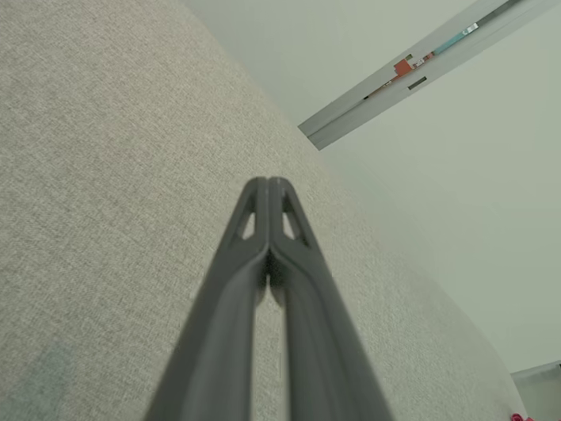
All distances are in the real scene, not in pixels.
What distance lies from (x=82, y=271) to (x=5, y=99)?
0.297 ft

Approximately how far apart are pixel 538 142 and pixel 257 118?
2.133 feet

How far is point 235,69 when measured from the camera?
393mm

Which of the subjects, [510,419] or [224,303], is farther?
[510,419]

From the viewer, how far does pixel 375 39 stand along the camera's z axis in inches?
26.06

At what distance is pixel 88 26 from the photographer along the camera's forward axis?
0.237 m

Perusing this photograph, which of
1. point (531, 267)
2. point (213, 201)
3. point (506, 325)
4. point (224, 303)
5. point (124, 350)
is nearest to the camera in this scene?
point (224, 303)

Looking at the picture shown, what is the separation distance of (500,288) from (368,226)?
72.9 cm

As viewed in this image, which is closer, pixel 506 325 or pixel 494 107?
pixel 494 107

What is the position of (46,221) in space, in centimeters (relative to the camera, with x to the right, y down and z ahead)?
(-10.3, 0.5, 16.5)

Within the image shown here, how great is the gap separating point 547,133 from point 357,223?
54.2 centimetres

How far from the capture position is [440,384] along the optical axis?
40.9 centimetres

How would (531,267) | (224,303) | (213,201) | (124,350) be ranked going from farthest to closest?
(531,267)
(213,201)
(124,350)
(224,303)

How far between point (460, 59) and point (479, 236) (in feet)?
1.407

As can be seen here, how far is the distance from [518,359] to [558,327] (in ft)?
0.561

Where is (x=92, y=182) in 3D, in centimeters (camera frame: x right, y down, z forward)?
(-9.5, -1.4, 19.0)

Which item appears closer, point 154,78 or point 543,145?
point 154,78

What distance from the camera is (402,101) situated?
0.734 meters

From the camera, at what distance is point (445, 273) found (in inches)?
39.72

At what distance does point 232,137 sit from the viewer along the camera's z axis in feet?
1.016

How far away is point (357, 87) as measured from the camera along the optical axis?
2.382ft

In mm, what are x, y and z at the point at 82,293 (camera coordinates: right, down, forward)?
(-85, 36, 166)

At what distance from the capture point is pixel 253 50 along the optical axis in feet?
2.276
